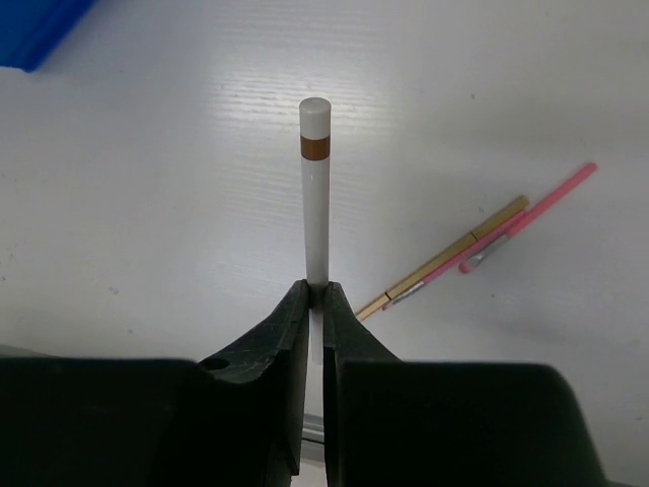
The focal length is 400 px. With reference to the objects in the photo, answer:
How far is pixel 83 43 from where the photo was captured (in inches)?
11.32

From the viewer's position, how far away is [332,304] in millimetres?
115

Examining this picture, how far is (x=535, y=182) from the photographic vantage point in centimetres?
25.6

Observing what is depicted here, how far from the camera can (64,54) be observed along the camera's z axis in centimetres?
29.3

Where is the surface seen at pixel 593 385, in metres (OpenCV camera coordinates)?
(0.189, 0.105, 0.286)

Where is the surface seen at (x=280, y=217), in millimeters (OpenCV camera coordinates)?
(-40, -17, 297)

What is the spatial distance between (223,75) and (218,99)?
0.017m

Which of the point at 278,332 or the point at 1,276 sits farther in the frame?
the point at 1,276

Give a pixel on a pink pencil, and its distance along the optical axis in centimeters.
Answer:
(566, 187), 25.2 centimeters

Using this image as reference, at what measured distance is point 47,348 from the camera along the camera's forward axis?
0.379m

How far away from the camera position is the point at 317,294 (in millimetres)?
137

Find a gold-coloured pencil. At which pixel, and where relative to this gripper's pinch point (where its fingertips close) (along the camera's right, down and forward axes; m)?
[441, 258], offset (0.081, -0.007, 0.130)

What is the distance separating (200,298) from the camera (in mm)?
330

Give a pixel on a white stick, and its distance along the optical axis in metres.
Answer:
(316,203), 0.113 metres

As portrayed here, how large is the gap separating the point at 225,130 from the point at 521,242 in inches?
8.71

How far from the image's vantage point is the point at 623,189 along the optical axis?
247mm

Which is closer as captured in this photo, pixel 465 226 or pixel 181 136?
pixel 465 226

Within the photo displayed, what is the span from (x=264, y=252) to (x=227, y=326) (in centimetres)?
7.6

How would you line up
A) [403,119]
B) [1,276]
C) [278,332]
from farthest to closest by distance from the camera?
[1,276] > [403,119] > [278,332]

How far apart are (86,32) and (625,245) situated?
400 mm
